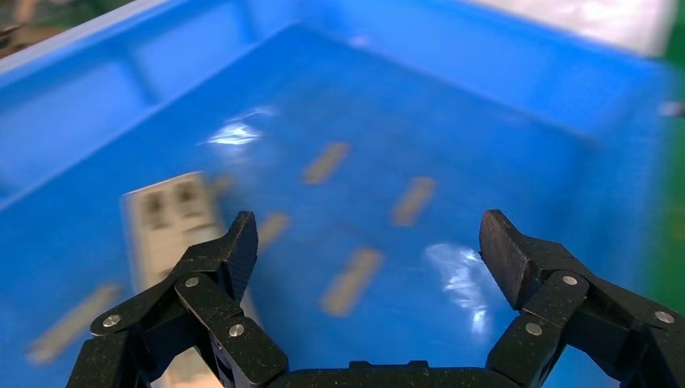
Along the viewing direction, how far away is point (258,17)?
around 32.6cm

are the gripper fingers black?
yes, they're black

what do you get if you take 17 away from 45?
45 minus 17 is 28.

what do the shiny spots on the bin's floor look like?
they're blurry whitish glare patches where light reflects off the surface.

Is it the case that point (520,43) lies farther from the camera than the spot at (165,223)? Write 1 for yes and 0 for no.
1

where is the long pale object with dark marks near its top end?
it's inside the blue bin, on the left side and partly behind the left gripper finger.

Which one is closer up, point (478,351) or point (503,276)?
point (503,276)

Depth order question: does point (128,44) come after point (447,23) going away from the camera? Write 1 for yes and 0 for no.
0

